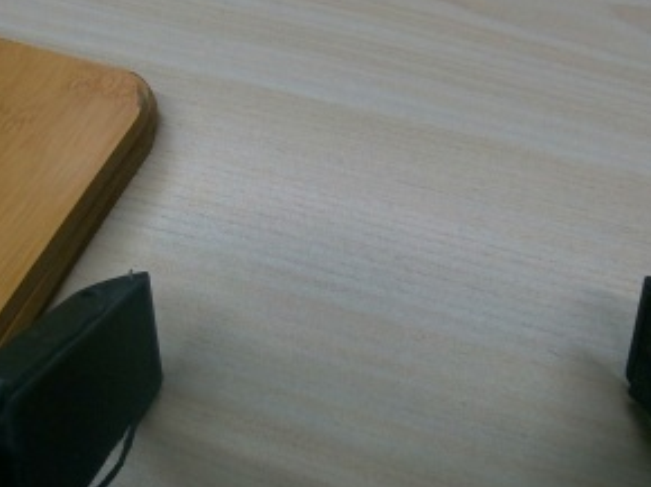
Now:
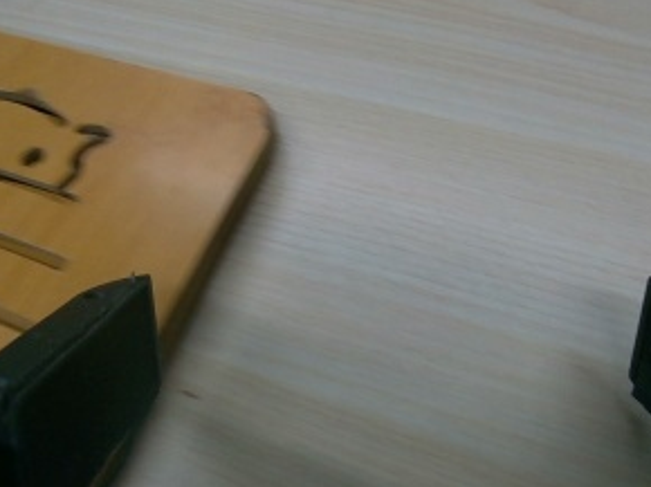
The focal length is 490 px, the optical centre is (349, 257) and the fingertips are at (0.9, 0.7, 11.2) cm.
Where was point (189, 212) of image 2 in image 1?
[47, 194]
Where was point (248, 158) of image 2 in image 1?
[120, 138]
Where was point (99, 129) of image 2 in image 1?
out of view
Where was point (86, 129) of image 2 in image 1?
out of view
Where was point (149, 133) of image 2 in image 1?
[8, 109]
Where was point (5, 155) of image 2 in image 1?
out of view
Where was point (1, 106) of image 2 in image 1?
out of view
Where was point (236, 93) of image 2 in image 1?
[114, 71]
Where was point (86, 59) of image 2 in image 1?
out of view
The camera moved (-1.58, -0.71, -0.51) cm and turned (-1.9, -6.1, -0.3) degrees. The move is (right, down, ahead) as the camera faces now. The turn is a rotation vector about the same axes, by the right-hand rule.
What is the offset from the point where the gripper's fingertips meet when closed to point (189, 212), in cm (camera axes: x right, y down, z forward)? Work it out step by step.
Match in image 1: (47, 194)
Lens distortion: small
With the camera's turn undone = (47, 194) rotated by (1.9, 6.1, 0.3) degrees = (114, 180)
Disparity in x = 114 - 189 = -75 px
Pixels from centre = 114 - 349 = -235 px
Depth = (focal length * move right - pixels from centre * move ahead) / disparity = (490 * (-1.58) - (-235) * (-0.51)) / (-75) = (-774.2 - 119.85) / (-75) = -894.05 / (-75) = 11.9 cm
Right of the camera = (x - centre x) * depth / focal length = (189 - 349) * 11.9 / 490 = -3.9 cm
Down from the camera = (y - centre y) * depth / focal length = (212 - 257) * 11.9 / 490 = -1.1 cm
Offset = (right, down, depth) - fingertips = (-3.9, -1.1, 11.9) - (0.9, 0.7, 11.2) = (-4.8, -1.8, 0.7) cm
Would closing now pinch that exact spot? maybe
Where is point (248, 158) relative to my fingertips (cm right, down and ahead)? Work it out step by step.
Match in image 1: (120, 138)
Lens distortion: small
With the camera's turn undone = (120, 138) rotated by (1.9, 6.1, 0.3) degrees = (180, 125)
Disparity in x = 180 - 248 = -68 px
Pixels from centre = 180 - 349 = -169 px
Depth = (focal length * move right - pixels from centre * move ahead) / disparity = (490 * (-1.58) - (-169) * (-0.51)) / (-68) = (-774.2 - 86.19) / (-68) = -860.39 / (-68) = 12.7 cm
Right of the camera = (x - centre x) * depth / focal length = (248 - 349) * 12.7 / 490 = -2.6 cm
Down from the camera = (y - centre y) * depth / focal length = (158 - 257) * 12.7 / 490 = -2.6 cm
Offset = (right, down, depth) - fingertips = (-2.6, -2.6, 12.7) - (0.9, 0.7, 11.2) = (-3.5, -3.3, 1.5) cm
Would closing now pinch that exact spot? no
